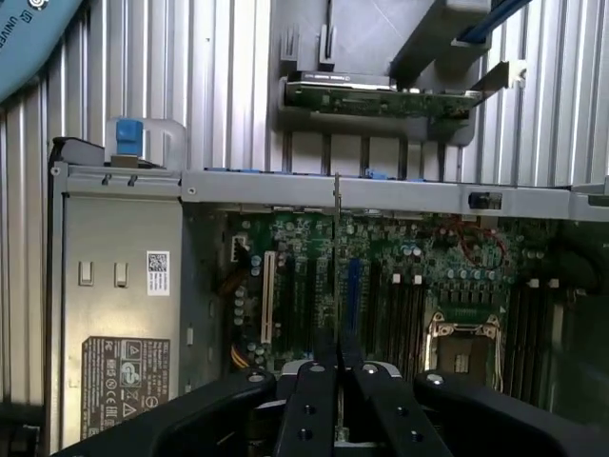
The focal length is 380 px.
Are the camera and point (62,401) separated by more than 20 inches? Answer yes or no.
No
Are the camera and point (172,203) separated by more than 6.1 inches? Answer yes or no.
Yes
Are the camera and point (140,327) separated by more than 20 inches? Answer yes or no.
No
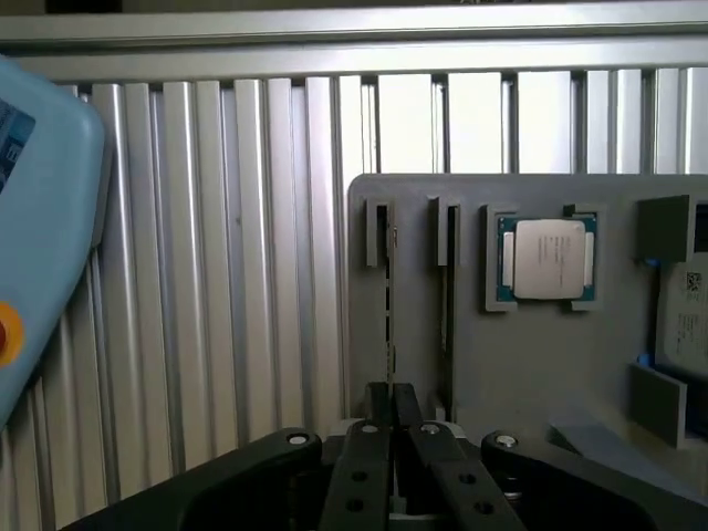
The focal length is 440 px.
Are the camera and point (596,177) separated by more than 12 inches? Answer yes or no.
No
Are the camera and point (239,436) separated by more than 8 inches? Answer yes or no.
Yes
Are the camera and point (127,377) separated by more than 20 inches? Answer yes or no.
No
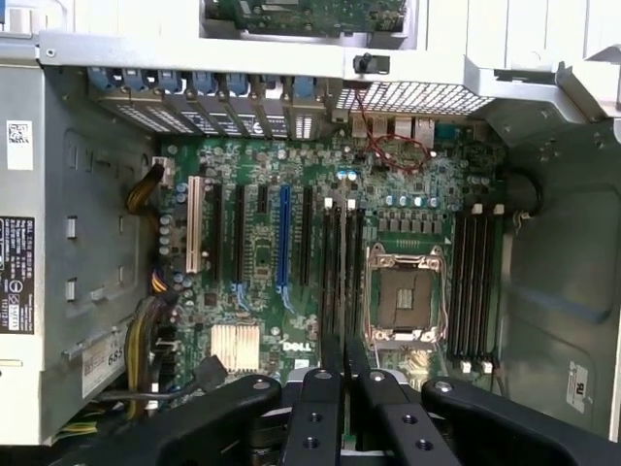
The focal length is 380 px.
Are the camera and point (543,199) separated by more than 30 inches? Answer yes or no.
No
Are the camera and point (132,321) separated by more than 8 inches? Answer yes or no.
Yes
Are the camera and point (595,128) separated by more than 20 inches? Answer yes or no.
No
